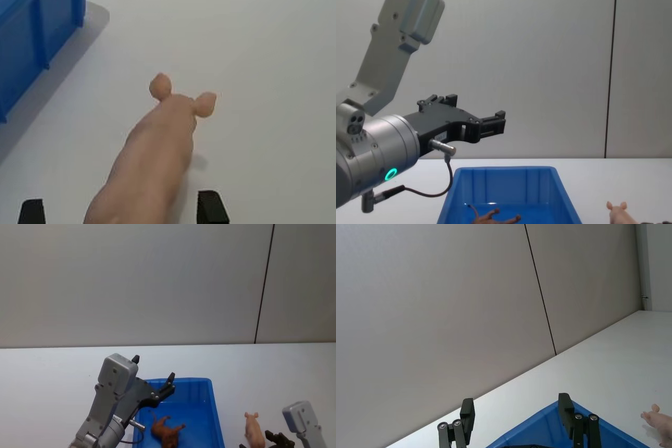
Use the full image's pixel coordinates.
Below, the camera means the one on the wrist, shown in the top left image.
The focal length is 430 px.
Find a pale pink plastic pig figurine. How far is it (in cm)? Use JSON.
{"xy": [145, 177], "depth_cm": 15.6}
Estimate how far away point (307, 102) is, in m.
0.256
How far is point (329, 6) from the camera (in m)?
0.323
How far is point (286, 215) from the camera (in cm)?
20.5
